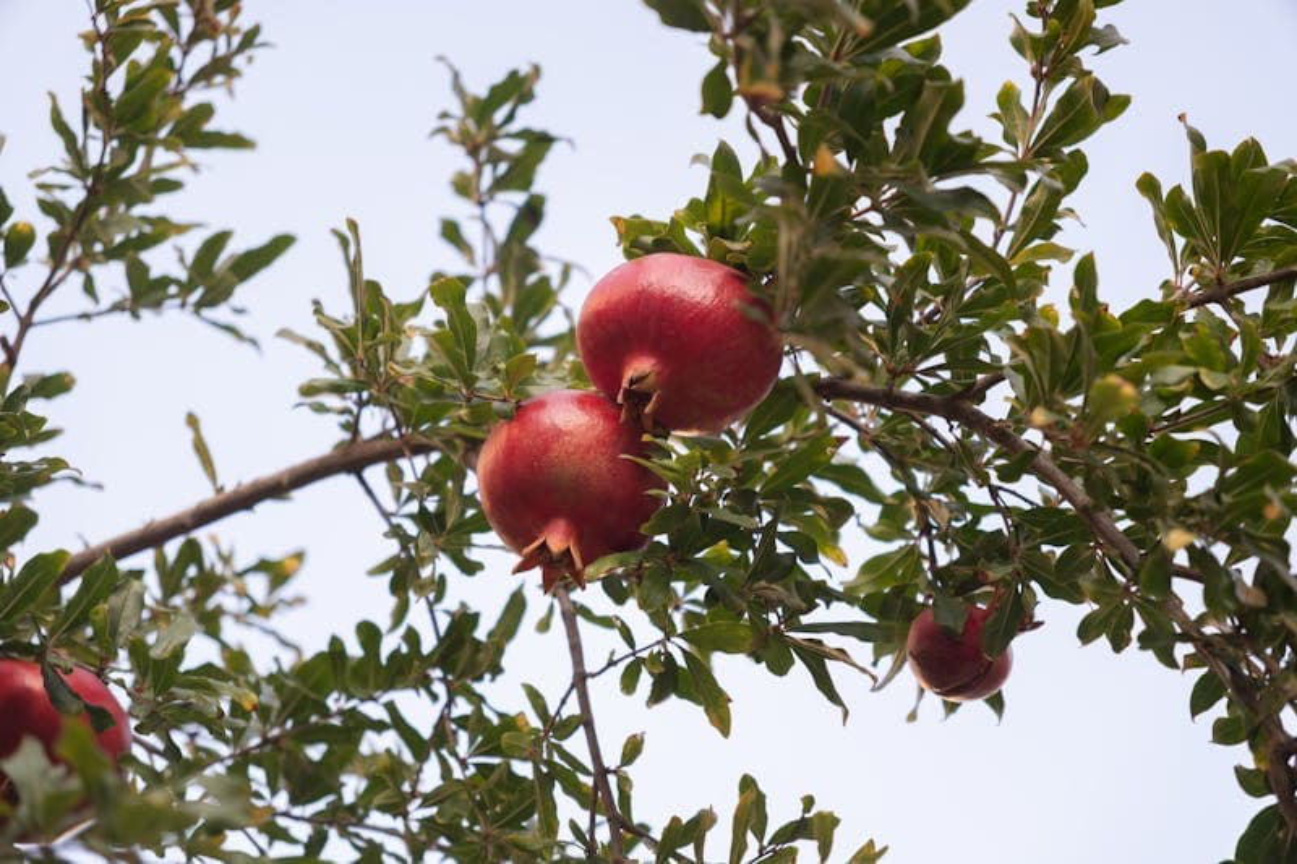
Which one is farther, camera-wise: the green leaf located at (456, 328) or the spot at (1232, 506)? the green leaf located at (456, 328)
Report the point-to-point distance between the spot at (577, 466) and the ripe pomegranate located at (678, 342). In millimetres, please. 74 mm
What's the as-the-crow-flies distance from the green leaf located at (456, 328) to the spot at (1044, 214), in millimetres? 283 mm
What depth would a depth sensor at the camera report for the ripe pomegranate located at (678, 342), in millimetres? 780 mm
how far apart the spot at (1028, 237) and the spot at (1232, 506)
In millimetres, please. 184 mm
The spot at (1028, 237) — depth, in millimetres? 874 mm
